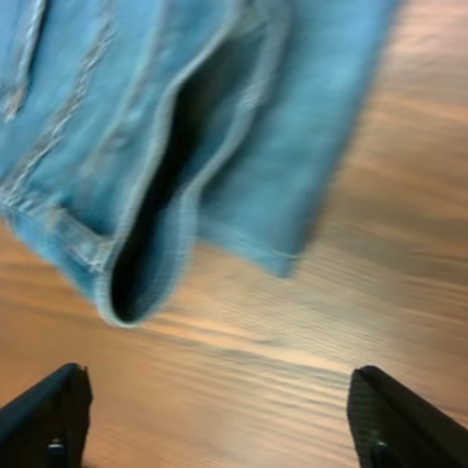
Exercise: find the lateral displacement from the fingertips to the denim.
1.4 inches to the left.
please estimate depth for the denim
7.3 inches.
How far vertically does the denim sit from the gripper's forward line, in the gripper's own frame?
1.5 inches up.
